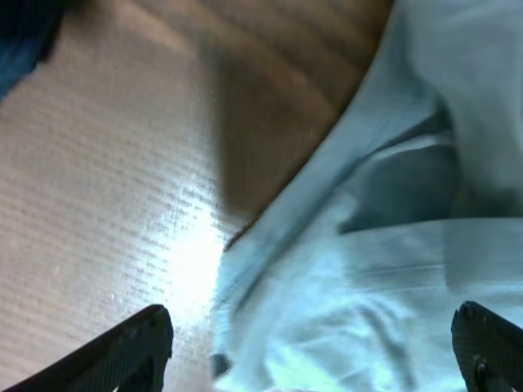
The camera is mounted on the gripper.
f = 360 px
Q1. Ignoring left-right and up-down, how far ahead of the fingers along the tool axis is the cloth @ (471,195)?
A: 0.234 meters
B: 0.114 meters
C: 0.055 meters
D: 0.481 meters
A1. C

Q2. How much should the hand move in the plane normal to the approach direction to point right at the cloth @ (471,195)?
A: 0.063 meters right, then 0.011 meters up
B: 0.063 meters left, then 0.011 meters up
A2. A

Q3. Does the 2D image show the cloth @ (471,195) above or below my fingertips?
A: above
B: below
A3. A

